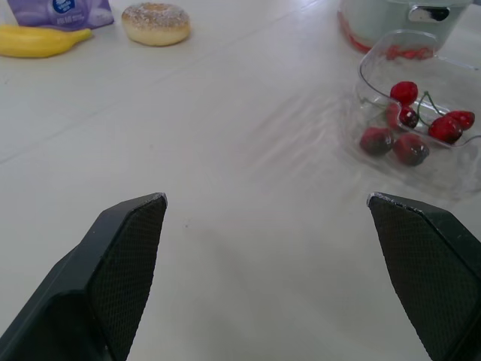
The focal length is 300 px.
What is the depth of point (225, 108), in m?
0.32
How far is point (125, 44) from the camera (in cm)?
39.7
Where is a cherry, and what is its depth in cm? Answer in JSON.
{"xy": [411, 150], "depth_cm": 27.6}
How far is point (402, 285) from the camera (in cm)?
8.1
